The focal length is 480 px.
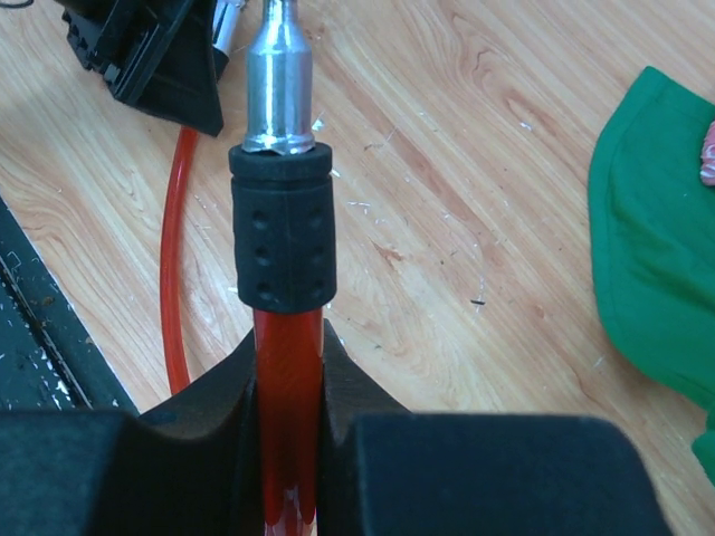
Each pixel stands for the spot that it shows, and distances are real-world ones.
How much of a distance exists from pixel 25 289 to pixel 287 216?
13.49 inches

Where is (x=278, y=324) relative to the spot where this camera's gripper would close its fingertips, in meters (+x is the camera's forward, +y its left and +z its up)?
(-0.066, -0.005, 0.009)

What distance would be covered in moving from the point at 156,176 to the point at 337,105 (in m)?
0.149

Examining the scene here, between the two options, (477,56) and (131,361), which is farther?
(477,56)

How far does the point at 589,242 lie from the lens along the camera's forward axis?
0.363m

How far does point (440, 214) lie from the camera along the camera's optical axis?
35.9 cm

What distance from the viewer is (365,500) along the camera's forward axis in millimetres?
30

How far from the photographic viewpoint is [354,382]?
92 mm

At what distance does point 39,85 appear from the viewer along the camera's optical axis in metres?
0.359

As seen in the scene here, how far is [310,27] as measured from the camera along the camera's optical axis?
1.268 feet

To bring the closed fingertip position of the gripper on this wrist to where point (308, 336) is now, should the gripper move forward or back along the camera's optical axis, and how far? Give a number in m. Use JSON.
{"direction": "back", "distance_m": 0.063}

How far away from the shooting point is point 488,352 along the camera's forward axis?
33.9 cm

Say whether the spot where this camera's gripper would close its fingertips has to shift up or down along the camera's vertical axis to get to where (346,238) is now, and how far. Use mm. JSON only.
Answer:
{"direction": "up", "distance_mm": 40}

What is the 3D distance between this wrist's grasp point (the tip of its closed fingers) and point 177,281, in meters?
0.215

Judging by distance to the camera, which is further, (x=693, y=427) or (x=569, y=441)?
(x=693, y=427)

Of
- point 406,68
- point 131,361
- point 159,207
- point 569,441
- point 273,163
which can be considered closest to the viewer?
point 569,441

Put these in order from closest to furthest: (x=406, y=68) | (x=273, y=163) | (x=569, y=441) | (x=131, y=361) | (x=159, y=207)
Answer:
1. (x=569, y=441)
2. (x=273, y=163)
3. (x=131, y=361)
4. (x=159, y=207)
5. (x=406, y=68)

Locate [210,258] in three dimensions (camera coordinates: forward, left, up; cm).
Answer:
(33.9, 10.6, 0.7)

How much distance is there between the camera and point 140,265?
13.15 inches

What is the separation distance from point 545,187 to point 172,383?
30.3 centimetres

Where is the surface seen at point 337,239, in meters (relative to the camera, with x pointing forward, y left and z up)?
(0.349, 0.015, 0.021)

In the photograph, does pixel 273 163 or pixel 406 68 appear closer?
pixel 273 163

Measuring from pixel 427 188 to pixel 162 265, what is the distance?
0.659 ft

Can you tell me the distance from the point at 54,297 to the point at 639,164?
1.444 feet

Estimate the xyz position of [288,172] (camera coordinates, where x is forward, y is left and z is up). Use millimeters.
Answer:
(69, 10, 14)

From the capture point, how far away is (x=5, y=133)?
349 mm

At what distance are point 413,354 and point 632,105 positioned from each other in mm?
259
